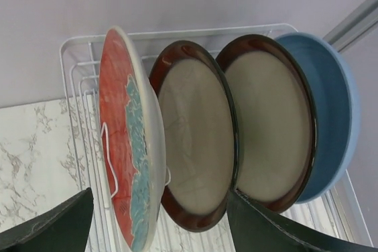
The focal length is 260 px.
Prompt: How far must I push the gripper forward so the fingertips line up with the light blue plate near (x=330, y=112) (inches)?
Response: 4.3 in

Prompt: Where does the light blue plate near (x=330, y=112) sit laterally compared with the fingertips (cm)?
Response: Right 15.9 cm

